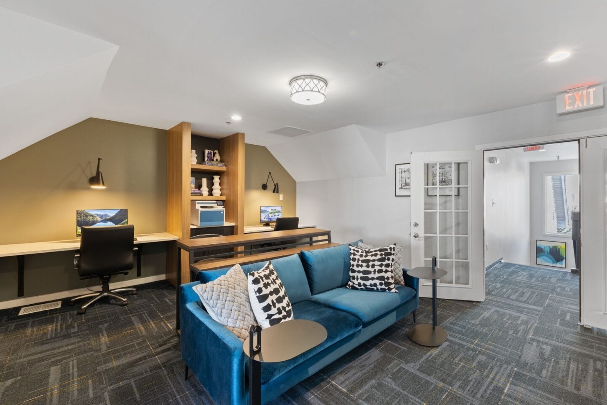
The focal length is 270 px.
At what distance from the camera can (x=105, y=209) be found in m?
3.77

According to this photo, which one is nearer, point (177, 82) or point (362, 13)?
point (362, 13)

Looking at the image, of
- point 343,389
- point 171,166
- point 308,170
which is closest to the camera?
point 343,389

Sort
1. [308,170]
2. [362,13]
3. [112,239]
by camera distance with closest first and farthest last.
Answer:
[362,13]
[112,239]
[308,170]

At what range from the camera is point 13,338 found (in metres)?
2.51

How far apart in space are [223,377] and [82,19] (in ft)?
7.53

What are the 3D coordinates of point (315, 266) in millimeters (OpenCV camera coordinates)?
(115, 639, 2660)

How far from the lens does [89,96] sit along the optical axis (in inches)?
106

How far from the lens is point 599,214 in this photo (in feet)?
8.94

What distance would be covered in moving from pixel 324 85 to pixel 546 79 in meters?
2.02

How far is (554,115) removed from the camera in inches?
115

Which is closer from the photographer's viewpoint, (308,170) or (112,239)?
(112,239)

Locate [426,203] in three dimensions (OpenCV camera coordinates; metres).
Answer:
(1.73, 0.01, 3.74)

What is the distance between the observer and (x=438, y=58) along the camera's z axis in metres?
2.08

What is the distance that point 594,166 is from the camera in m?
2.73

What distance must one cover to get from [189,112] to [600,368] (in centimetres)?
471

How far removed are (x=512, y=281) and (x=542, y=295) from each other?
657mm

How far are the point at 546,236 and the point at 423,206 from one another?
4.18 metres

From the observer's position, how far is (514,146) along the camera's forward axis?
3199 millimetres

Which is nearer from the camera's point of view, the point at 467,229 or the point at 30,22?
the point at 30,22

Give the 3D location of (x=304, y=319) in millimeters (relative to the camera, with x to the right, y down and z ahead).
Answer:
(12, 922, 2115)

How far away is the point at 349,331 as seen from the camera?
6.82ft

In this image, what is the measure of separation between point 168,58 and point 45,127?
74.4 inches
